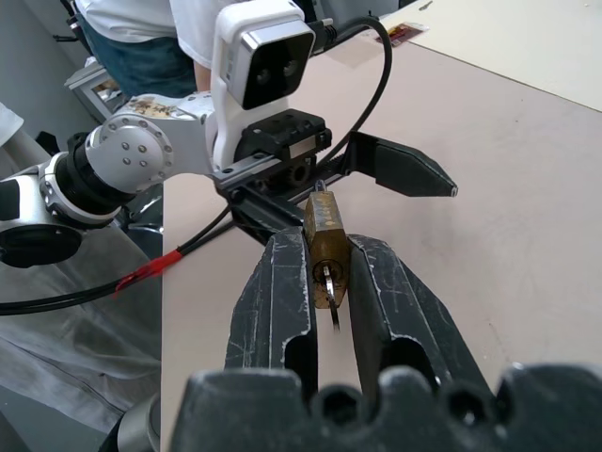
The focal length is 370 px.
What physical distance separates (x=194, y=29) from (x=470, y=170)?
676 millimetres

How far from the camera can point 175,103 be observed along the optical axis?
0.859 ft

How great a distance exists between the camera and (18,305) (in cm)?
28.9

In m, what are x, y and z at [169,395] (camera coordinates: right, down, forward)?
(-0.088, 0.117, 0.254)

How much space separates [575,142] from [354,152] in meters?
0.169

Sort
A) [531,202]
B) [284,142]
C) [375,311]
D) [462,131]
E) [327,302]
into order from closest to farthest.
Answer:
[375,311]
[327,302]
[284,142]
[531,202]
[462,131]

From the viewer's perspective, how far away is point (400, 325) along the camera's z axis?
2.47 inches

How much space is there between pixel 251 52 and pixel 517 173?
0.207 metres

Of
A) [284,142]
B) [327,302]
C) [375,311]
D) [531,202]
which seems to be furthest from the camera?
[531,202]

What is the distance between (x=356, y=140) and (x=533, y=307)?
13.3 centimetres

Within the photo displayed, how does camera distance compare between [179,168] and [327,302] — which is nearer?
[327,302]

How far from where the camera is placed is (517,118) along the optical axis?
0.304 meters

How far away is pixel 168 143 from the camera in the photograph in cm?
25.8

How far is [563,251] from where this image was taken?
0.212 meters

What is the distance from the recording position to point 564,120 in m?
0.283

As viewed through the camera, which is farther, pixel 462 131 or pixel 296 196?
pixel 462 131

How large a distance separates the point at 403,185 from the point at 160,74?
34.92 inches

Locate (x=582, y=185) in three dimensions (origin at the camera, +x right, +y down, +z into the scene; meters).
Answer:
(0.183, -0.026, 0.237)

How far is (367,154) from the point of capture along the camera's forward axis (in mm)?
218

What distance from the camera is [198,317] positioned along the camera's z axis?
0.949 ft

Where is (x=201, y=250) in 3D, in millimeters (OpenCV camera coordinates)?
(-89, 22, 343)

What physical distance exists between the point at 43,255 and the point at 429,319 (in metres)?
0.319

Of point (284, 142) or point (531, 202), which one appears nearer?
point (284, 142)
